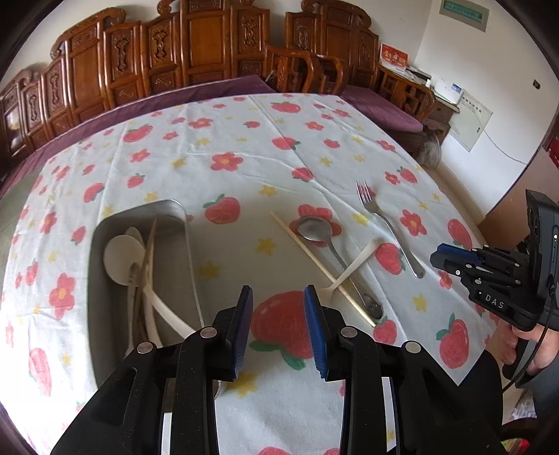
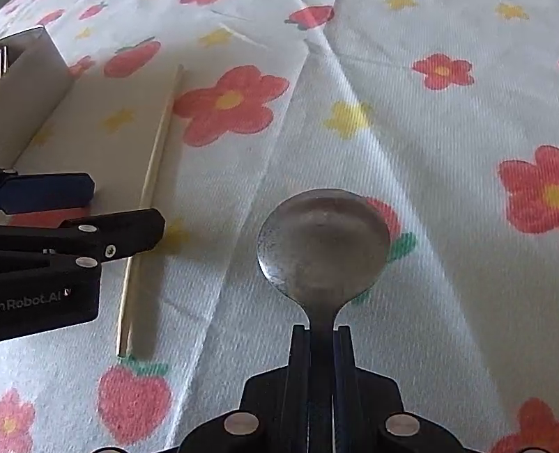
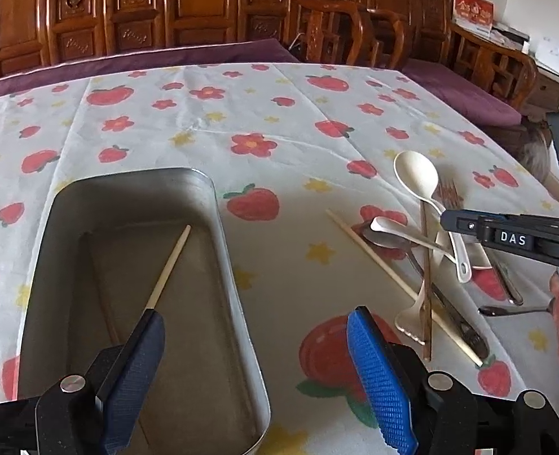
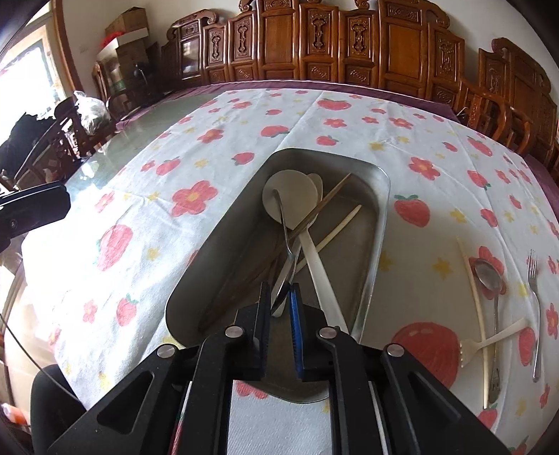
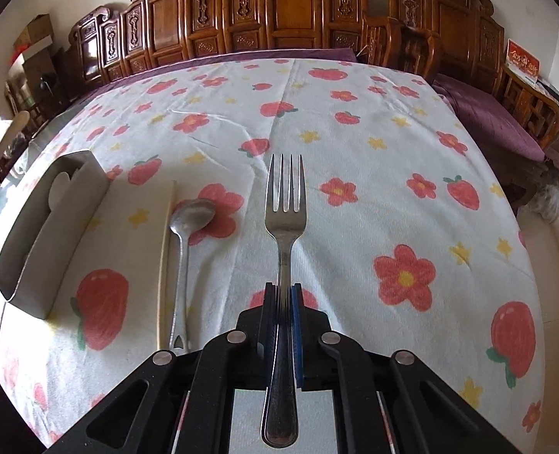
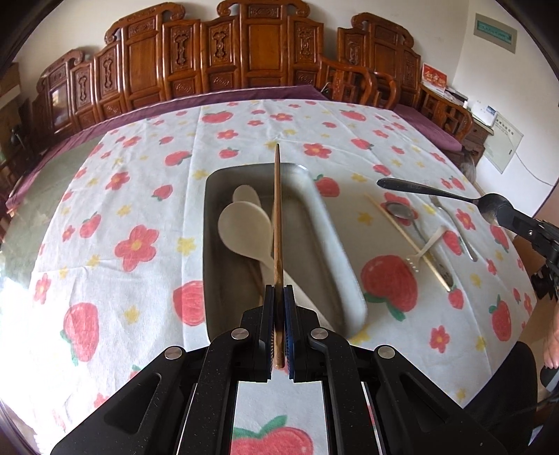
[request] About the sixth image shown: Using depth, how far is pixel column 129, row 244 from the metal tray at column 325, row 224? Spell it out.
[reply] Twenty-five centimetres
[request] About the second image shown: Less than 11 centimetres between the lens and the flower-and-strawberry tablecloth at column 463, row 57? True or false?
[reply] False
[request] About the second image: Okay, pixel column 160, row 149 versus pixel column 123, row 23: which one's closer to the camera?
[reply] Pixel column 160, row 149
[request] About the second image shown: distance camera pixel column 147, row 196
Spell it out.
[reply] Twenty-one centimetres
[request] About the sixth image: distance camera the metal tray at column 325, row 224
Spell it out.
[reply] Twenty-one centimetres
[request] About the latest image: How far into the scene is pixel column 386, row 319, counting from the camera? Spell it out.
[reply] Twenty centimetres
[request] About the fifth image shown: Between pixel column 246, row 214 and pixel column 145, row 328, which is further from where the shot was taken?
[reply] Pixel column 246, row 214
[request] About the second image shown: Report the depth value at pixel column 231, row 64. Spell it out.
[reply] Twenty-seven centimetres
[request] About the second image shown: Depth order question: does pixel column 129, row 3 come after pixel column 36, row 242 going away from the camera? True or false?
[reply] True
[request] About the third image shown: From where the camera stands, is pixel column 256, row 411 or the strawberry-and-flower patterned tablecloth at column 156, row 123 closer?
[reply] Pixel column 256, row 411
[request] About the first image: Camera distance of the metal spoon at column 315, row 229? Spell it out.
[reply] Twenty-seven centimetres
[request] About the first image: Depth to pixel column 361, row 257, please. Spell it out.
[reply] Twenty-seven centimetres
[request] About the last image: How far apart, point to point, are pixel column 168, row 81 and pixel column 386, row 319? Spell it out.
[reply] One hundred thirty-eight centimetres
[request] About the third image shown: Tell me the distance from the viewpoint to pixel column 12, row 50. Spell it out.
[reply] Eighty-seven centimetres
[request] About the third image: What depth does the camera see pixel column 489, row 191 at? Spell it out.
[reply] Forty centimetres
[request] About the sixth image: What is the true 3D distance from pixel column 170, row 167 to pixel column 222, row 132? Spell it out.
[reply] Fifteen centimetres
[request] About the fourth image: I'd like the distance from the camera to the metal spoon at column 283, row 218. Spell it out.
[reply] Twenty-one centimetres
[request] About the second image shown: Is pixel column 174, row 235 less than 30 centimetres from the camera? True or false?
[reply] True
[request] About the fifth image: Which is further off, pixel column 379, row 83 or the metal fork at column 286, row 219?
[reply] Pixel column 379, row 83
